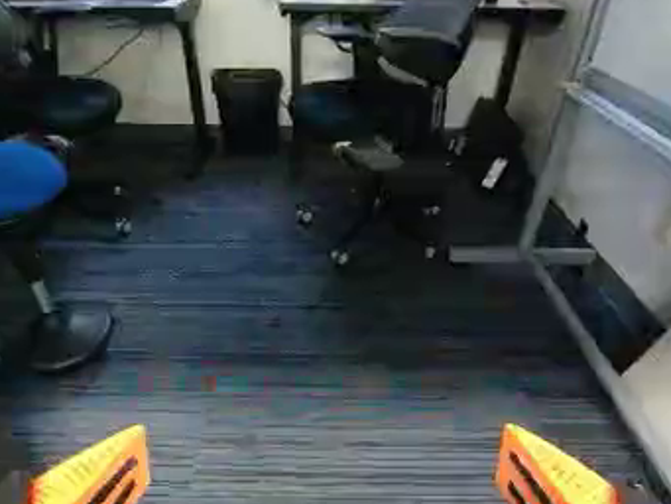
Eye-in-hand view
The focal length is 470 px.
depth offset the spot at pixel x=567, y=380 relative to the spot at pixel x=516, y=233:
-0.72 m.
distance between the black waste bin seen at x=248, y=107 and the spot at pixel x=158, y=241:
1.06 m.
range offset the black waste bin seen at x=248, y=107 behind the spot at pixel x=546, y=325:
1.10 m.
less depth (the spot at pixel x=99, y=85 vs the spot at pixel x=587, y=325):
The spot at pixel x=587, y=325.
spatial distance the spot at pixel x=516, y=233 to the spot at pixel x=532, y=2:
1.04 m.
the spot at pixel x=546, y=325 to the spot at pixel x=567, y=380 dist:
0.25 m.
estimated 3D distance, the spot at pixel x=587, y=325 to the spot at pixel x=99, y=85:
1.97 m.
